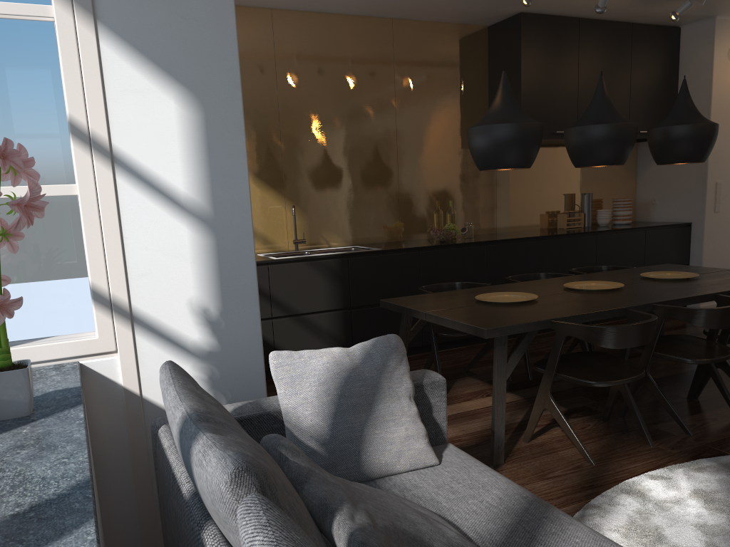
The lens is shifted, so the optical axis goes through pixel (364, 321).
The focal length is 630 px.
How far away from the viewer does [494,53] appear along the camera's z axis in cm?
576

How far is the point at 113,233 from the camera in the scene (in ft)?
6.83

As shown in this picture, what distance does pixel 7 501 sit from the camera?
110cm

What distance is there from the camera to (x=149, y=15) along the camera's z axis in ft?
6.67

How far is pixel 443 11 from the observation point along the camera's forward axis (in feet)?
17.2

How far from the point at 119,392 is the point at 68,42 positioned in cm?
113

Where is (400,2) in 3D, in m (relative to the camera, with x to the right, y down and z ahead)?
(0.28, -2.51, 4.96)

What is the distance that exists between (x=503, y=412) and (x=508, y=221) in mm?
3576

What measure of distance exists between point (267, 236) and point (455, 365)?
1.86 meters

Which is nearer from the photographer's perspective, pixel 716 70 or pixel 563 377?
pixel 563 377

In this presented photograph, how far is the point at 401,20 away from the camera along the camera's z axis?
5.43 m

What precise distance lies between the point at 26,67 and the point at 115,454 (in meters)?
19.9

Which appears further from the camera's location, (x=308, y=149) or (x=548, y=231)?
(x=548, y=231)

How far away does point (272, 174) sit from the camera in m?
5.16

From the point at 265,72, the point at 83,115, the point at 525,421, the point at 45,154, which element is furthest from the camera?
the point at 45,154

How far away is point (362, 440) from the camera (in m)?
1.91

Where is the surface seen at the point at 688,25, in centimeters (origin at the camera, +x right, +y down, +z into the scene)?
(313, -286, 610)

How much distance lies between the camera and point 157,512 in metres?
2.30

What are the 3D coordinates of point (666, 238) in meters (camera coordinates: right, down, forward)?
(2.98, -0.82, 6.22)

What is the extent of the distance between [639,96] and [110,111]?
554 cm

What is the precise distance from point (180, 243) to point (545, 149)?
4.99 meters

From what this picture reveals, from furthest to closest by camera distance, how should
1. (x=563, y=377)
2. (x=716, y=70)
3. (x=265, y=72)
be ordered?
(x=716, y=70), (x=265, y=72), (x=563, y=377)

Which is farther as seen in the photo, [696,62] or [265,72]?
[696,62]
